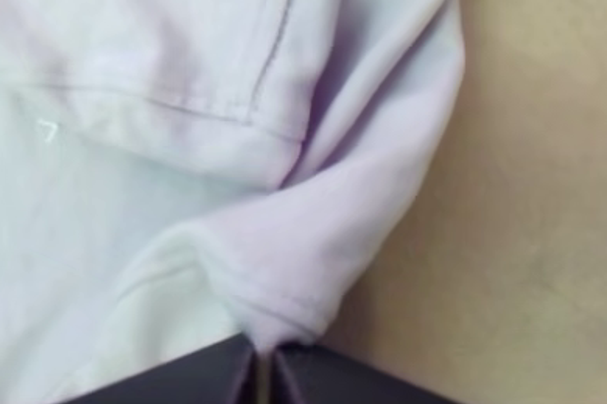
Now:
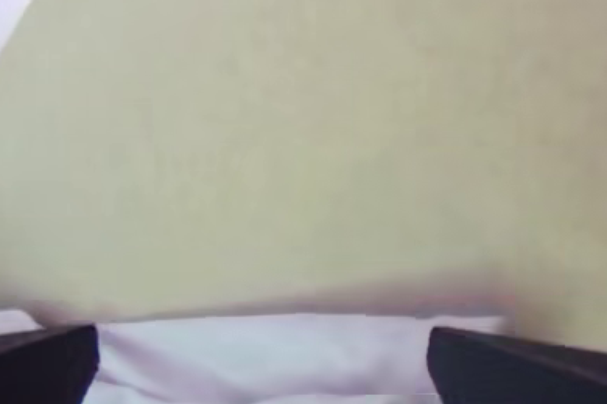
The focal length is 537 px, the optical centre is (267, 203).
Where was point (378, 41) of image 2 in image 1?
out of view
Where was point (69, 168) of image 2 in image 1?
out of view
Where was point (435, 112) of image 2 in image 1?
out of view
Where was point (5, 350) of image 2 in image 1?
on the gripper
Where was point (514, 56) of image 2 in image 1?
out of view
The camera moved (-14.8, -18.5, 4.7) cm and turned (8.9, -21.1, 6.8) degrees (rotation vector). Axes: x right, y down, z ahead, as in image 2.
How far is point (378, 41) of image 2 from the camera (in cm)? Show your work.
Match in image 1: out of view, so can't triangulate
Depth ≈ 18.7 cm
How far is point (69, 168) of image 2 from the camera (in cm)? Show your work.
Match in image 1: out of view, so can't triangulate
Depth ≈ 34.7 cm
